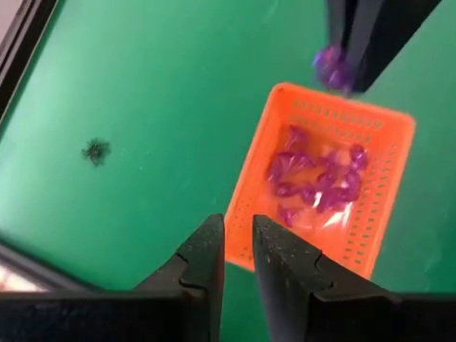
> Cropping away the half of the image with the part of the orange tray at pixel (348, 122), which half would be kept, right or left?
Left
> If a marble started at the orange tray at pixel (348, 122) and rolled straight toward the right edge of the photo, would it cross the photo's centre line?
No
